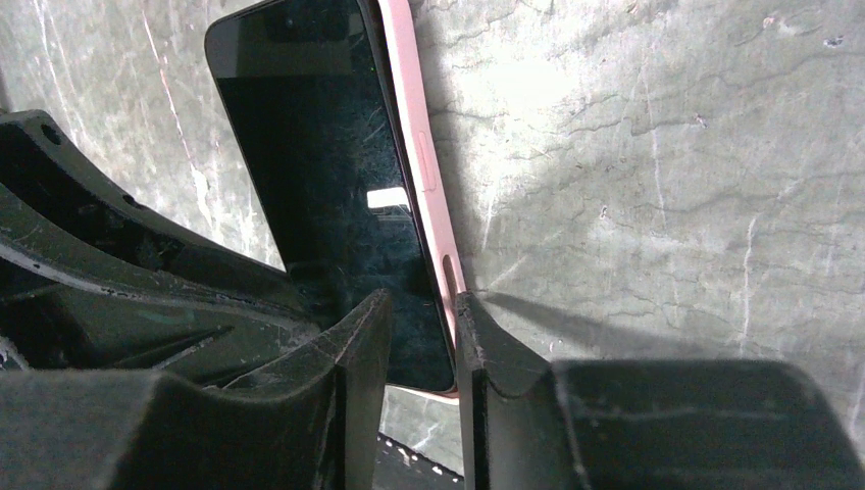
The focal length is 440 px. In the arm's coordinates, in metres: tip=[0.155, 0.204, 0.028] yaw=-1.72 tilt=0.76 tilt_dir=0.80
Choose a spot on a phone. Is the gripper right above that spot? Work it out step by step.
Phone: at (313, 63)
Going straight down, the gripper lands at: (424, 298)
Gap right in the picture ≈ -0.033 m
Gap up in the picture ≈ 0.073 m
Picture right, in the arm's axes = (cos(yaw), sin(yaw)) = (cos(-1.72), sin(-1.72)) = (-0.149, -0.989)
Picture up, in the arm's axes = (-sin(yaw), cos(yaw)) = (0.989, -0.149)
Move = gap right × picture right + gap up × picture up = -0.033 × (-0.149, -0.989) + 0.073 × (0.989, -0.149) = (0.077, 0.022) m
Goal = tip + move = (0.155, 0.204) + (0.077, 0.022) = (0.232, 0.226) m
Length of the move = √(0.077² + 0.022²) = 0.080 m
Lined up (within 0.02 m)? 0.080 ≥ 0.02, so no
